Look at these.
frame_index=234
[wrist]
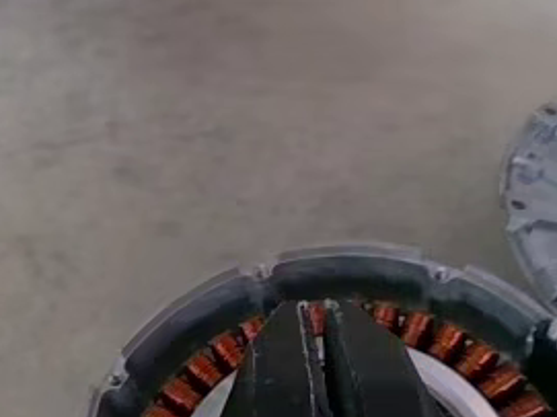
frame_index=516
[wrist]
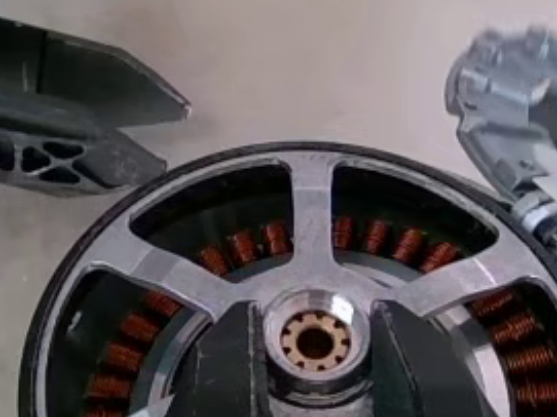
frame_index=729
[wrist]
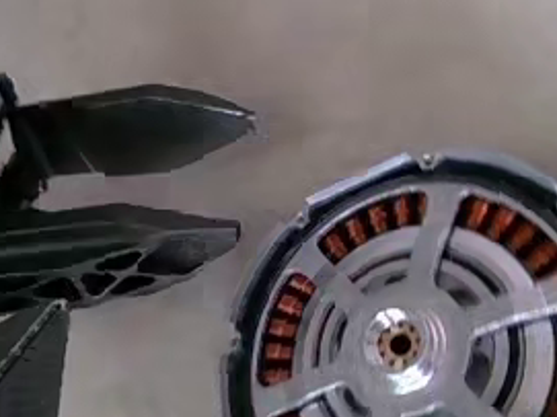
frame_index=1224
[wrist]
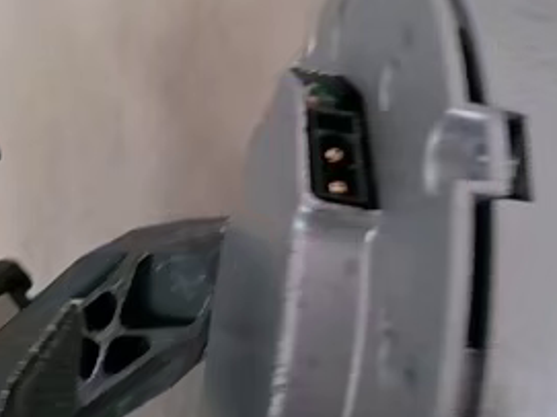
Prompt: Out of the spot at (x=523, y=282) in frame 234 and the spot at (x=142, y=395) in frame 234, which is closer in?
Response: spot at (x=142, y=395) in frame 234

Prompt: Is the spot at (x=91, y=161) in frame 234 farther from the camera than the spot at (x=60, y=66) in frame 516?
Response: no

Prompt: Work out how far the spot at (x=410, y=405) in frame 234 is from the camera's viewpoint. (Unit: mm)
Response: 76

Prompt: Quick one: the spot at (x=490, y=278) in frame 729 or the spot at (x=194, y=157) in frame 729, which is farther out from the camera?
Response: spot at (x=194, y=157) in frame 729

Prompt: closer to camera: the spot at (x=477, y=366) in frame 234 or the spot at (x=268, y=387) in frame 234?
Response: spot at (x=268, y=387) in frame 234

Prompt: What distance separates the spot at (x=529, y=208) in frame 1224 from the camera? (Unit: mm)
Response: 66

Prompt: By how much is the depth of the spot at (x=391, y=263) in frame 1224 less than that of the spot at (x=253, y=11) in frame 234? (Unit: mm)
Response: 157

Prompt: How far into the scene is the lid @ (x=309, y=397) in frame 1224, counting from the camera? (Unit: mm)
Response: 81

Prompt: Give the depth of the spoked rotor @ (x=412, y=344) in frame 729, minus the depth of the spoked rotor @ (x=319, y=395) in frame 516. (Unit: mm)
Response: 66

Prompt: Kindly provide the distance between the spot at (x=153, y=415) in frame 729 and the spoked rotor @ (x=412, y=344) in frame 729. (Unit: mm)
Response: 87

